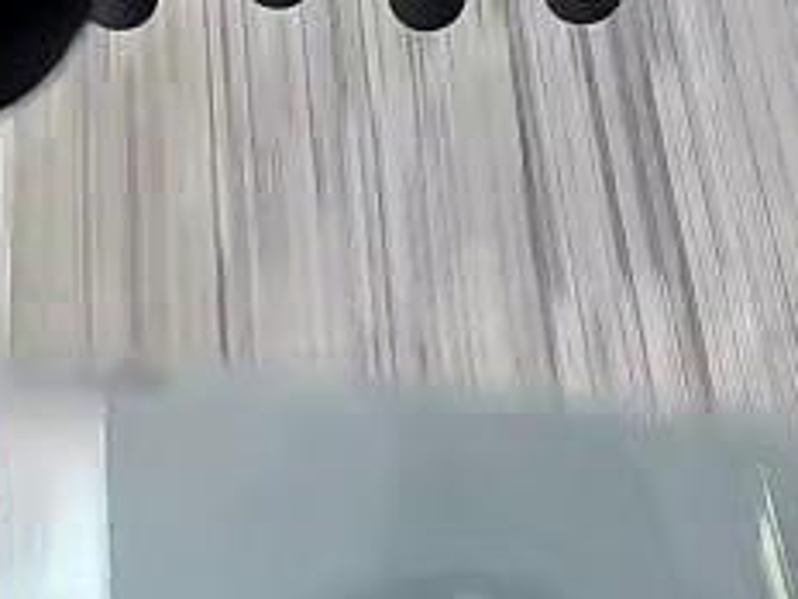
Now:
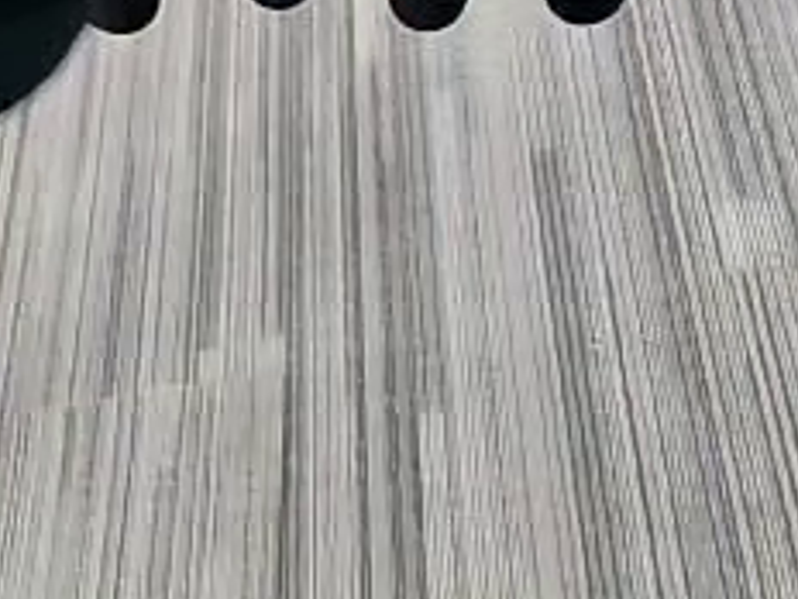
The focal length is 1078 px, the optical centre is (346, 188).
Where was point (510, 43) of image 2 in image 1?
out of view
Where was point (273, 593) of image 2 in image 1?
[532, 257]
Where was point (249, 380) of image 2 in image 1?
[477, 71]
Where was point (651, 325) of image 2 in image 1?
out of view
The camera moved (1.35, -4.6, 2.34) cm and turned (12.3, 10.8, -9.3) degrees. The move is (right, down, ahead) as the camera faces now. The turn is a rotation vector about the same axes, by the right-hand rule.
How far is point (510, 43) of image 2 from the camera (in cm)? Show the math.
Same point in image 1: out of view, so can't triangulate
Estimated depth ≈ 76.3 cm
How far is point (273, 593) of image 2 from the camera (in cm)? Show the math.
Same point in image 1: (532, 257)
Lens distortion: small
Without the rotation = (532, 257) rotated by (-12.3, -10.8, 9.3) degrees = (297, 507)
Parallax in y = 507 − 593 = -86 px
Pixels from centre = 507 − 188 = 319 px
Depth = (focal length × move down − pixels from centre × move ahead) ÷ parallax = (1078 × (-4.6) − 319 × 2.34) ÷ (-86) = (-4958.8 − 746.46) ÷ (-86) = -5705.26 ÷ (-86) = 66.3 cm
